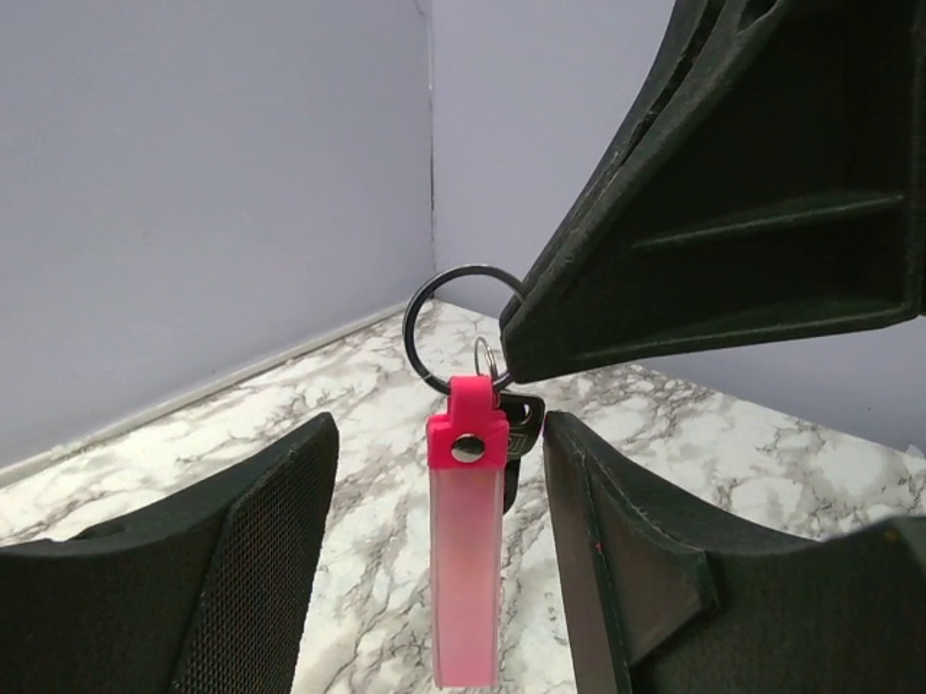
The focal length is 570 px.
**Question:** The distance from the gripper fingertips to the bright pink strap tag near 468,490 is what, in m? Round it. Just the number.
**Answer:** 0.02

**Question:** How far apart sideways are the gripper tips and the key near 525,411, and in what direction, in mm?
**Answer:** right by 21

